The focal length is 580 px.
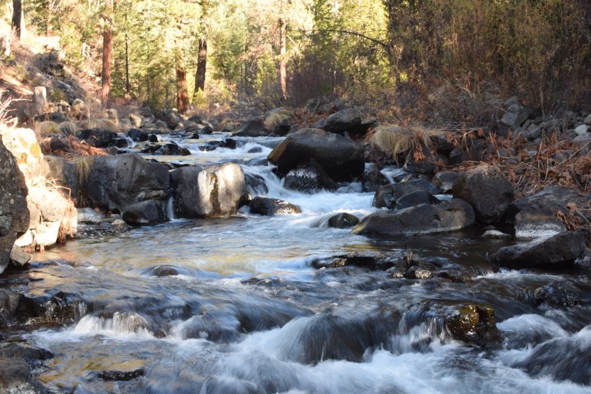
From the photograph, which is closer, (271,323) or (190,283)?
(271,323)

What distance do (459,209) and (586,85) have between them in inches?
178

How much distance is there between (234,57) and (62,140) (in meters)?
29.4

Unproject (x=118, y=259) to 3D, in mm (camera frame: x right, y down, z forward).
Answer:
(-2037, 723, 6682)

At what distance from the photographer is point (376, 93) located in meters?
14.4

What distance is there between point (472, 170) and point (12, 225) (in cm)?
626

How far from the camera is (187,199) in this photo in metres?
9.56

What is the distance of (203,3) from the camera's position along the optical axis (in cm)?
2683

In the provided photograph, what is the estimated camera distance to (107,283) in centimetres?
555

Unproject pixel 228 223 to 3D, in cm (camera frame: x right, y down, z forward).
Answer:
(-104, 41, 907)

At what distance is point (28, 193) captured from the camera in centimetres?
628

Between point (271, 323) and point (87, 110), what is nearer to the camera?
point (271, 323)

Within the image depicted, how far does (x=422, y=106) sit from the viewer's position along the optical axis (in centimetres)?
1251

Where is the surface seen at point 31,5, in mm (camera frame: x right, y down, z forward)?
(-19025, -13785, 41856)

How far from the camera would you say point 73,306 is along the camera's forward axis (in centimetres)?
478

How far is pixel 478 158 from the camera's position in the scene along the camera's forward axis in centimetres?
1077

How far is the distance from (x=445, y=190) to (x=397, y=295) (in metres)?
4.98

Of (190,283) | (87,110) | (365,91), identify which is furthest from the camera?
(87,110)

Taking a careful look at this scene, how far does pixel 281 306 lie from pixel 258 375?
119cm

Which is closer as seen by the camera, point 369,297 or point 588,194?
point 369,297

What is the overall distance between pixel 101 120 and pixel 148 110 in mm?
8289

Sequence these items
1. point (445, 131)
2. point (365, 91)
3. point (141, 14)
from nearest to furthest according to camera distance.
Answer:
point (445, 131)
point (365, 91)
point (141, 14)

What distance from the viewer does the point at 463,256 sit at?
662cm
